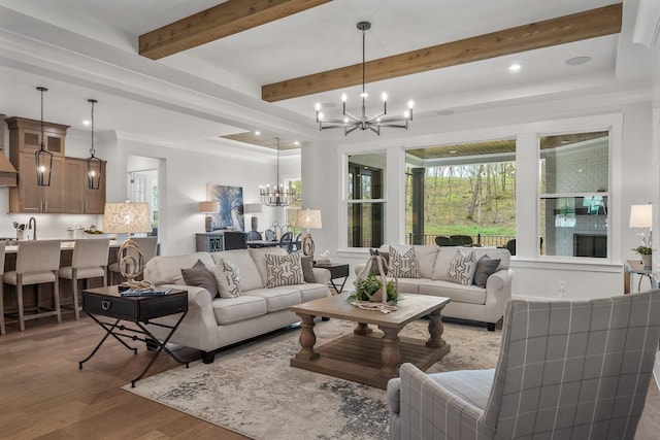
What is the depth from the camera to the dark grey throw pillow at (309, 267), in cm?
518.0
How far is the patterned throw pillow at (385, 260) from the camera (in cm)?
578.3
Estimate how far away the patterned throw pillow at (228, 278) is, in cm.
410.5
